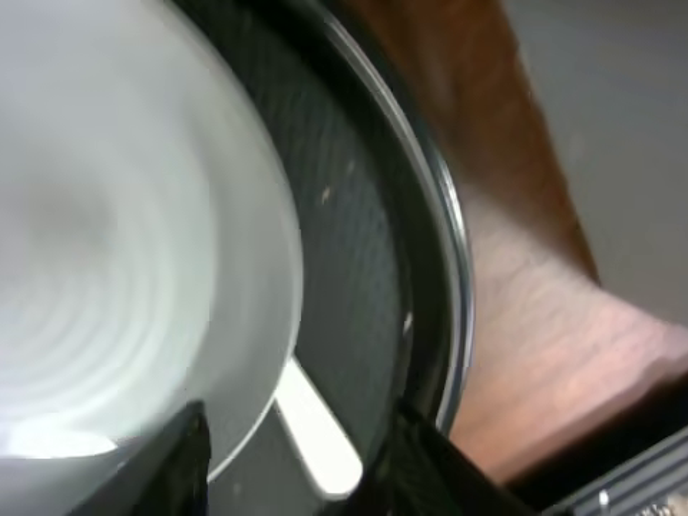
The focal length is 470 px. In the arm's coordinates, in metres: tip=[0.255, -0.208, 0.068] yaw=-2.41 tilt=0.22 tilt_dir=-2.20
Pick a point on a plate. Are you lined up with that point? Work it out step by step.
Plate: pixel (29, 245)
Spot straight below the gripper: (258, 285)
Offset right in the image ≈ -0.068 m
Offset up in the image ≈ 0.018 m
Image right, in the arm's axes = (cos(yaw), sin(yaw)) = (cos(-2.41), sin(-2.41)) = (-0.744, -0.668)
Image up, in the arm's axes = (-sin(yaw), cos(yaw)) = (0.668, -0.744)
Move = offset right × image right + offset up × image up = -0.068 × (-0.744, -0.668) + 0.018 × (0.668, -0.744) = (0.063, 0.032) m
Goal = tip + move = (0.255, -0.208) + (0.063, 0.032) = (0.318, -0.176) m
Distance to move = √(0.063² + 0.032²) = 0.071 m
Lined up (within 0.02 m)? 0.071 ≥ 0.02, so no
